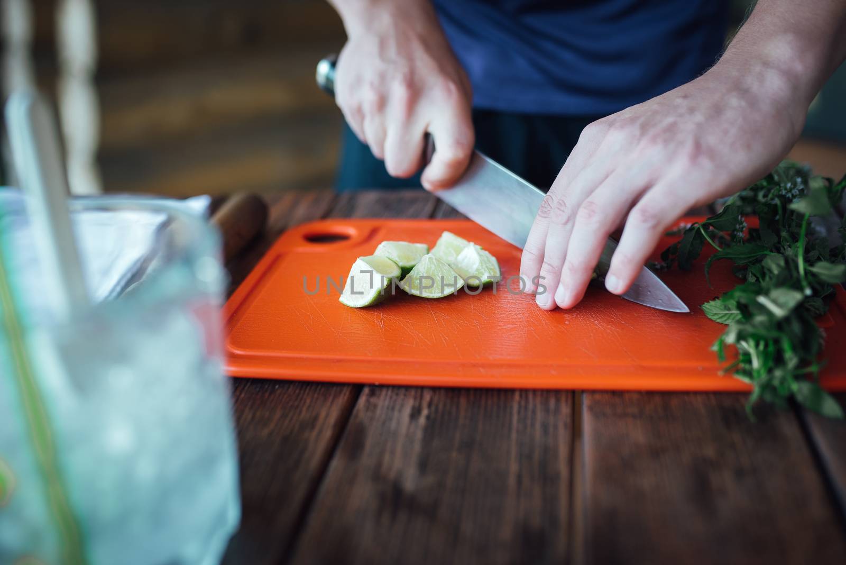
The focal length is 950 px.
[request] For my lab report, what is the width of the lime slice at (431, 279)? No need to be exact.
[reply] 1 inch
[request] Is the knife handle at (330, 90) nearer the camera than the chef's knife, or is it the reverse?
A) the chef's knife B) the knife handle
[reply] A
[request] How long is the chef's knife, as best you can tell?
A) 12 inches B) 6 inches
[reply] A
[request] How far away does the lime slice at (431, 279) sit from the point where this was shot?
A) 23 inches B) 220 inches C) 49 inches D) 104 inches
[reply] A
